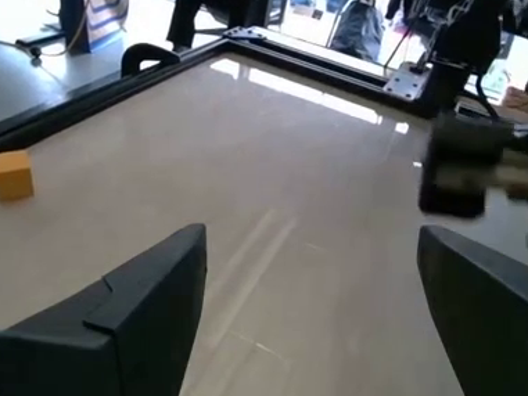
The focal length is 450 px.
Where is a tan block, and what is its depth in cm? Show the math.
Pixel: (11, 162)
Edges: (8, 153), (15, 199)
Size in the image = sqrt((15 - 8)^2 + (199 - 153)^2) = 47 px
True size: about 4.2 cm
Distance = focal length * true size / size in the image = 450 * 4.2 / 47 = 40.2 cm
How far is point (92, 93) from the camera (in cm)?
55.8
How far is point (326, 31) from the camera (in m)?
3.35
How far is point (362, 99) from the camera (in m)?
0.72
